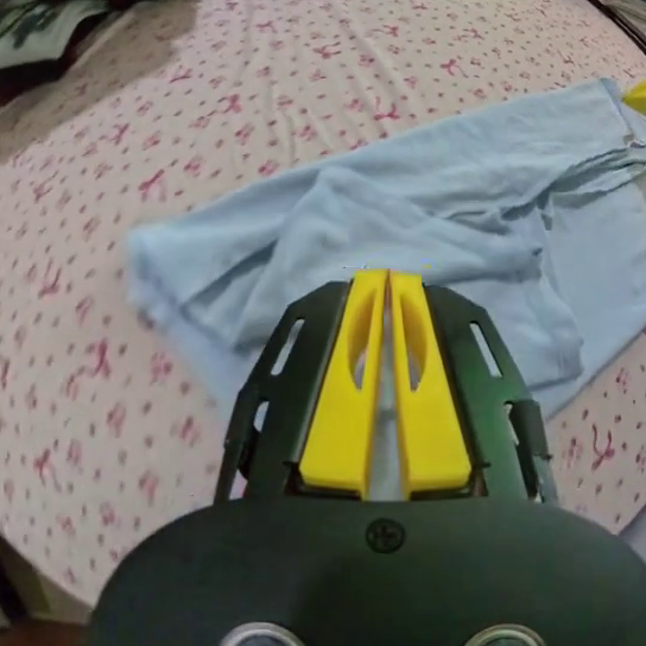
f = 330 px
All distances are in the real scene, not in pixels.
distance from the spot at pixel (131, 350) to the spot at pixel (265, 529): 18.4 cm
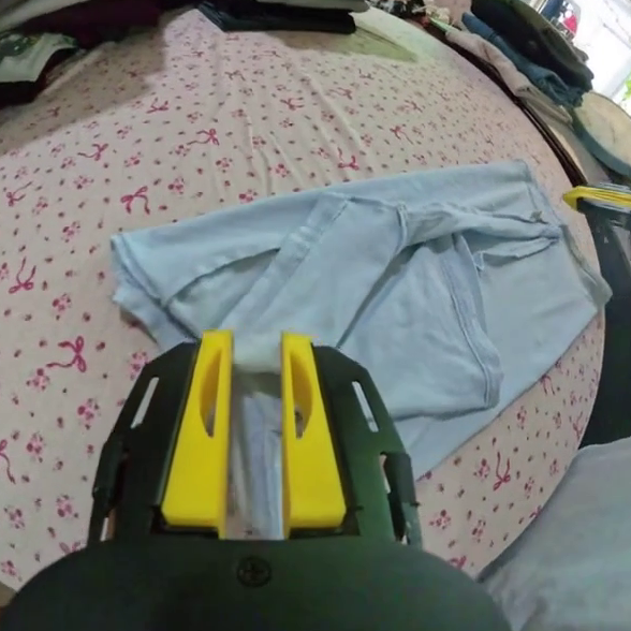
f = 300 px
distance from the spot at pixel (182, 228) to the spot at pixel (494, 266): 28.1 cm
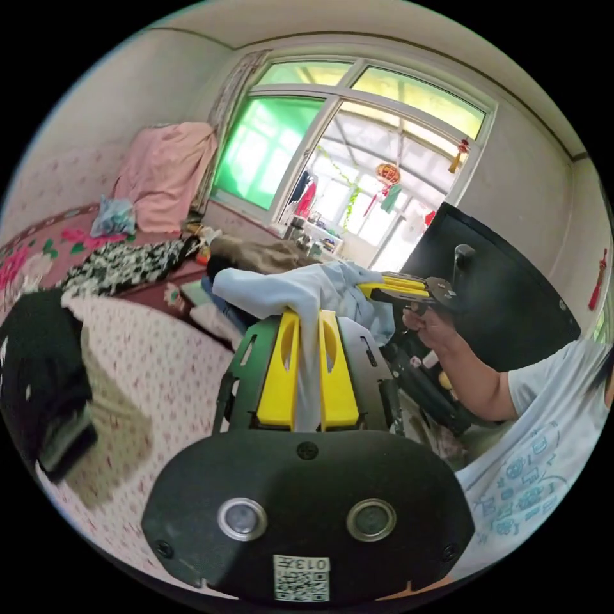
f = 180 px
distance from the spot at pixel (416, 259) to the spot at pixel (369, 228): 307.3 cm
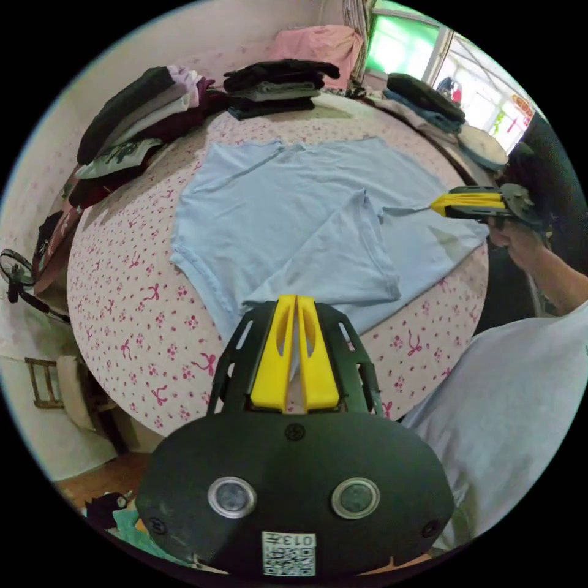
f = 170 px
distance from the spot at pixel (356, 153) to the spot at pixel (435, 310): 33.4 cm
